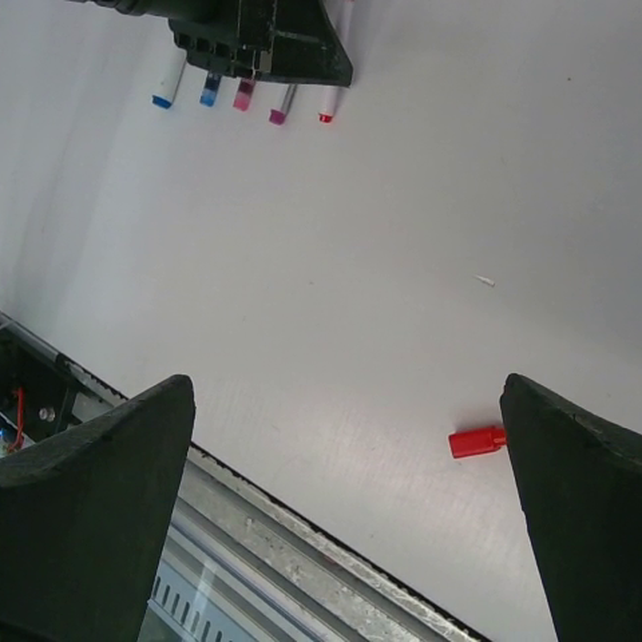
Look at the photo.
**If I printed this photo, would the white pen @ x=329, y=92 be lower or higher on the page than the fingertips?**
higher

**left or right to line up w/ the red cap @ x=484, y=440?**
right

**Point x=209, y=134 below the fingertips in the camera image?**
no

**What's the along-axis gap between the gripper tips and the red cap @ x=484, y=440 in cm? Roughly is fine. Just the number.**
4

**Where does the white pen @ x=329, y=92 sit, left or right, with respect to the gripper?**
left

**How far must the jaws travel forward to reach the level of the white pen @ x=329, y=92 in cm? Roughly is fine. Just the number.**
26

